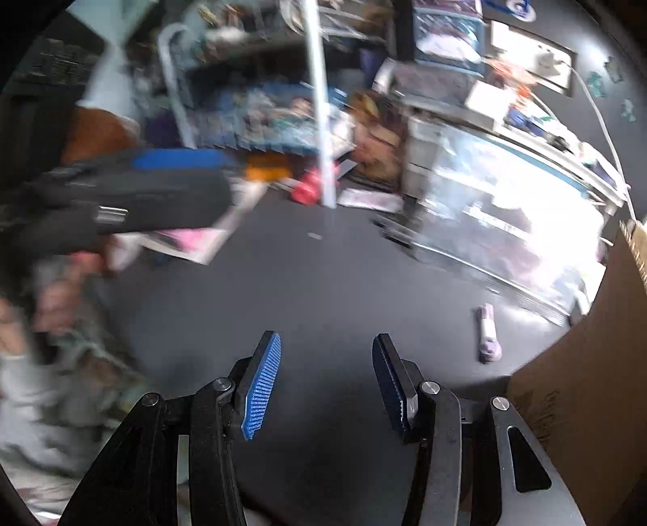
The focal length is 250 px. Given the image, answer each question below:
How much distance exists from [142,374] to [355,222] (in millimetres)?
326

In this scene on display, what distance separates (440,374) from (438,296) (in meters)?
0.086

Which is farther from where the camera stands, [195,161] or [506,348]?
[506,348]

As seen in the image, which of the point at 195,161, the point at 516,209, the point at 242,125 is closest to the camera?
the point at 195,161

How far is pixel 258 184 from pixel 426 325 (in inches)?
13.69

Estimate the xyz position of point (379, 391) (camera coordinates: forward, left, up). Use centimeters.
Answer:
(19.0, -4.8, -9.7)

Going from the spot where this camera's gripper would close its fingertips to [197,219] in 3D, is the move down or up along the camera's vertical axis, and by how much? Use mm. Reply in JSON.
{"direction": "up", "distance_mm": 55}

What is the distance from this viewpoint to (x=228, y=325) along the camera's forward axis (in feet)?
0.798

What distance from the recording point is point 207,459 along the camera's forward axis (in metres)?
0.044

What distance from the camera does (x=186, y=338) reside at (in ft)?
0.771

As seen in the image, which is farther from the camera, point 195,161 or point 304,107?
point 304,107

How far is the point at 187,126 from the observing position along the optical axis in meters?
0.400

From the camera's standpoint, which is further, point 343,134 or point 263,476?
point 343,134

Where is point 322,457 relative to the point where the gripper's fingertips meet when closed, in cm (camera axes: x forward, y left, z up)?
(2.9, 0.2, -10.6)

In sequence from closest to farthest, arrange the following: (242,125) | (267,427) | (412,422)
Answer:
(412,422), (267,427), (242,125)

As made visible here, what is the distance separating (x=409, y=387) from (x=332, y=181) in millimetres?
302

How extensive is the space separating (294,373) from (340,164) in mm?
311

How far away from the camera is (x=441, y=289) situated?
0.248 meters

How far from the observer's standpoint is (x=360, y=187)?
382 mm

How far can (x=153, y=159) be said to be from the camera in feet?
0.404

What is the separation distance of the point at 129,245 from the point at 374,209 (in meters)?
0.403

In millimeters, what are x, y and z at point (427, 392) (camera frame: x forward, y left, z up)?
(72, -35, -39)

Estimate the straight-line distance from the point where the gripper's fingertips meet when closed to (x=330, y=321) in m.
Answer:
0.109

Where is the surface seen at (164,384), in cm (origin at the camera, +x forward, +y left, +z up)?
(20.0, 16.2, -11.1)

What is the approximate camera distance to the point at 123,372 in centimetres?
20.7

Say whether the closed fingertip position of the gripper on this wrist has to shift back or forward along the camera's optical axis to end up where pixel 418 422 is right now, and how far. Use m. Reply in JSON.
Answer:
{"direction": "back", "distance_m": 0.064}

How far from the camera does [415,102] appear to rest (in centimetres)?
25.6
